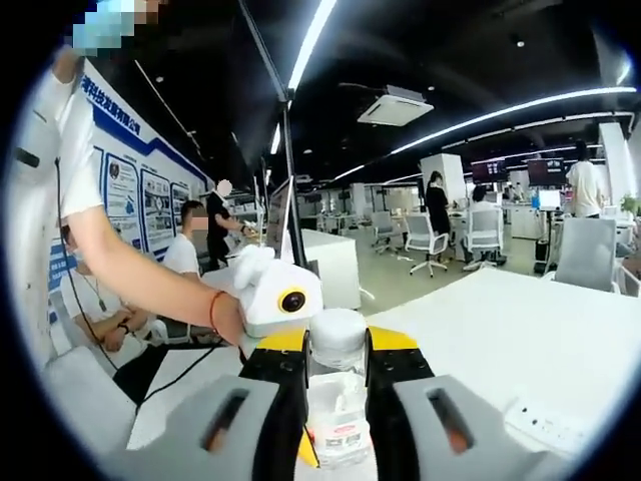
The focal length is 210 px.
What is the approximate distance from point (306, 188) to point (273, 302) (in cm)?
527.4

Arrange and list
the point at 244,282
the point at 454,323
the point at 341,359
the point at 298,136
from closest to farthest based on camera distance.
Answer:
the point at 341,359 → the point at 244,282 → the point at 454,323 → the point at 298,136

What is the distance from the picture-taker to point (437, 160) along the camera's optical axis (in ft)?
16.62

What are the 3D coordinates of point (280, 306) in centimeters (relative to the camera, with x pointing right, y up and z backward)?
(-4.2, -6.0, -16.2)

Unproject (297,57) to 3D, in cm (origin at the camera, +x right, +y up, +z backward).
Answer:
(-32.3, 163.8, -144.2)

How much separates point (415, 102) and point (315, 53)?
1585 millimetres

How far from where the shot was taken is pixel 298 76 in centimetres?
173.3

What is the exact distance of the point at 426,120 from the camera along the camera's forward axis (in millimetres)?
3392

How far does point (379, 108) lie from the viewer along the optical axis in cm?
269.2

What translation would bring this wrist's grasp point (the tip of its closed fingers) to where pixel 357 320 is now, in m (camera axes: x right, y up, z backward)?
(0.002, 0.008, 0.020)

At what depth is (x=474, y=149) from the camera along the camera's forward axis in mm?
4510

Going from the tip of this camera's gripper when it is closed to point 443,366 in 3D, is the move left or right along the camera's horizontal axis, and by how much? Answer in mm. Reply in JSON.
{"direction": "right", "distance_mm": 195}

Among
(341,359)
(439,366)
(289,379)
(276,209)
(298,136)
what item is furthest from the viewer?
(298,136)

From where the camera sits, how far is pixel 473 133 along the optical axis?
158.02 inches

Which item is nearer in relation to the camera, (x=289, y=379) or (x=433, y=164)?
(x=289, y=379)

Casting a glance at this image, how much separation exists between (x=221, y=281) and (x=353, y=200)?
500.4 cm

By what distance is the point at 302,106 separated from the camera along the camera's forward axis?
2853 millimetres

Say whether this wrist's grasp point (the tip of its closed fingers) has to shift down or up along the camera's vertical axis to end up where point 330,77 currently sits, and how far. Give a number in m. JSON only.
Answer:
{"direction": "up", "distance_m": 2.044}

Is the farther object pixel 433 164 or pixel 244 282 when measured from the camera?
pixel 433 164

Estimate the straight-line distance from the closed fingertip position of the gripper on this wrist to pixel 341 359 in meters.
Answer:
0.03

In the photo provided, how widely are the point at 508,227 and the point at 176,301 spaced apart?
6158 mm

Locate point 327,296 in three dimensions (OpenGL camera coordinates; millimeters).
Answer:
(-53, -596, -1941)

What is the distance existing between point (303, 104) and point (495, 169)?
312.1 centimetres

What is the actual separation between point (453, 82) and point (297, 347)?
341.8cm

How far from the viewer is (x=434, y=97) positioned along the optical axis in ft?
8.36

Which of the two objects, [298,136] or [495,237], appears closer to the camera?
[495,237]

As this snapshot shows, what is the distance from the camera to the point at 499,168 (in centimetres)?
235.7
